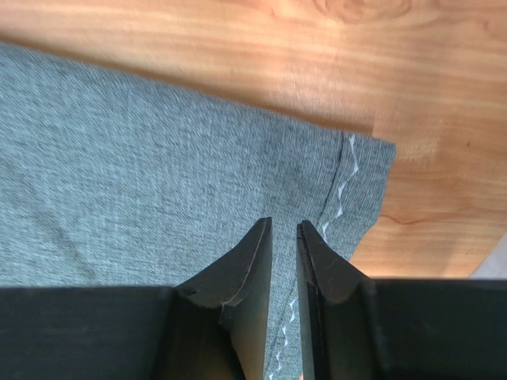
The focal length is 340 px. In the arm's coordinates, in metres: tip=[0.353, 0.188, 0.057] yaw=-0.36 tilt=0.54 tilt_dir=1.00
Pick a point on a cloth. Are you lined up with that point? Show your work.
Cloth: pixel (122, 172)
Spot straight below the gripper: (275, 198)
Offset right in the picture: about -0.078 m
Offset up in the picture: about 0.017 m
Picture right, in the arm's axes = (cos(yaw), sin(yaw)) = (cos(-0.36), sin(-0.36)) = (0.936, -0.352)
Picture up, in the arm's axes = (-sin(yaw), cos(yaw)) = (0.352, 0.936)
Move = offset right * picture right + offset up * picture up = -0.078 * (0.936, -0.352) + 0.017 * (0.352, 0.936) = (-0.067, 0.043) m
Goal = tip + move = (0.353, 0.188) + (-0.067, 0.043) = (0.286, 0.231) m
Length of the move = sqrt((-0.067)^2 + 0.043^2) = 0.080 m
Lined up (within 0.02 m)? 0.080 >= 0.02, so no
